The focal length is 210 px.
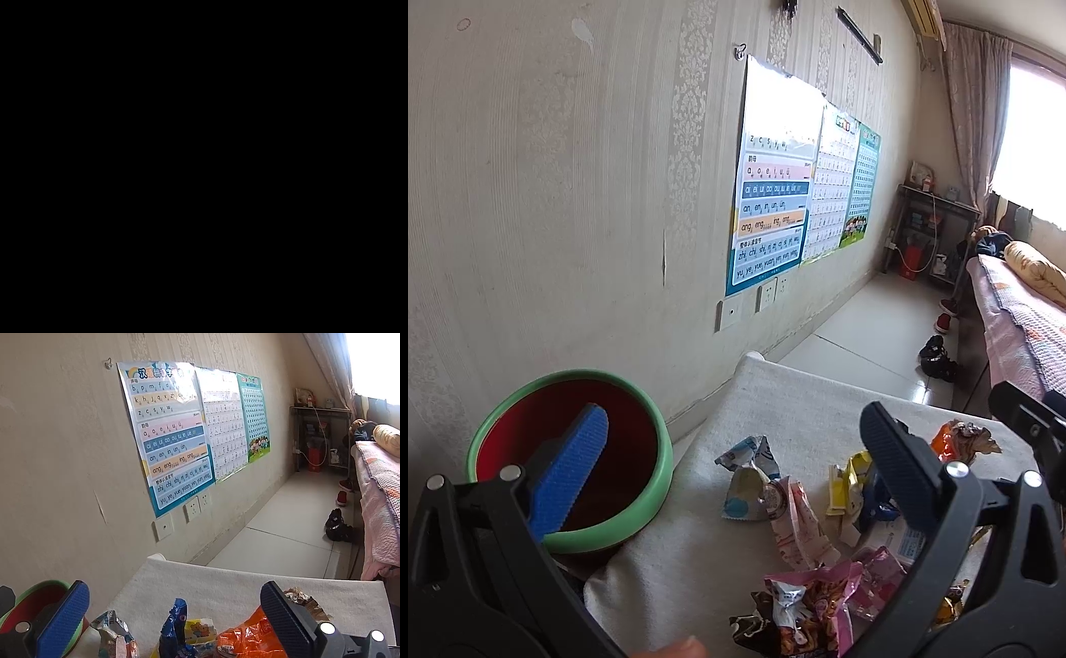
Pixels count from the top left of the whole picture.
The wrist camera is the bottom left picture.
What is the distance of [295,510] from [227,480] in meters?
0.685

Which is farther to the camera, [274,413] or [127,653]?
[274,413]

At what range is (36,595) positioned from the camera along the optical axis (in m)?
0.349

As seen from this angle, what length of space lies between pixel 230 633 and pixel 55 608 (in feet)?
0.676

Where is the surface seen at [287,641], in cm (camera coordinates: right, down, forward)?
(3.8, 5.7, 6.6)

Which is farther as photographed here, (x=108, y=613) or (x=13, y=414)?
(x=13, y=414)

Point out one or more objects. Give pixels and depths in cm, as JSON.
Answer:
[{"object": "pinyin chart", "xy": [172, 438], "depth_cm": 78.4}, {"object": "orange bag", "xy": [247, 643], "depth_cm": 19.5}, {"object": "dark blue wrapper", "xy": [175, 640], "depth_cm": 17.1}]

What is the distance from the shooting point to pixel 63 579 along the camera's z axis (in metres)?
0.496

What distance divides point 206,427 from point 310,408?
181.1 cm

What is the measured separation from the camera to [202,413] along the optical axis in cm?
90.6

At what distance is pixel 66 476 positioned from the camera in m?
0.492

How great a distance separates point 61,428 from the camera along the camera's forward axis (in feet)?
1.510

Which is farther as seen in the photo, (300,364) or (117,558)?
(300,364)

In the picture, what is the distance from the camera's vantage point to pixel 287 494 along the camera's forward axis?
5.616 ft

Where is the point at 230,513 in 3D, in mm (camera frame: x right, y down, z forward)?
(176, 103, 1201)

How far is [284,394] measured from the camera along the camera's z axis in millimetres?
1807

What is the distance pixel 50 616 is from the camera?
0.057 metres

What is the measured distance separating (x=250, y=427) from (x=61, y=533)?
1.190m
